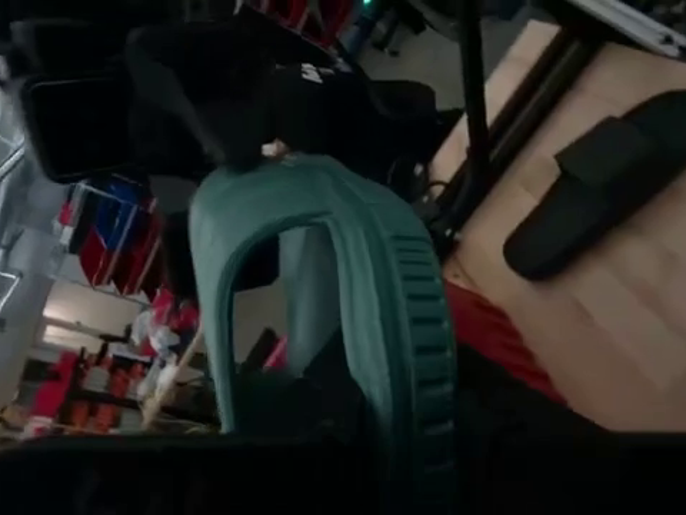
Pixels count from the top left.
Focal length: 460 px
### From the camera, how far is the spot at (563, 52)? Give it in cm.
61.6

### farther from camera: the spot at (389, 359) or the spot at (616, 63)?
spot at (616, 63)

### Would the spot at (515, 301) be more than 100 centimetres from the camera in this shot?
no

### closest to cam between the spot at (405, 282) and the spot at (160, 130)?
spot at (405, 282)

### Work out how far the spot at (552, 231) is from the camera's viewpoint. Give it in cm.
51.0

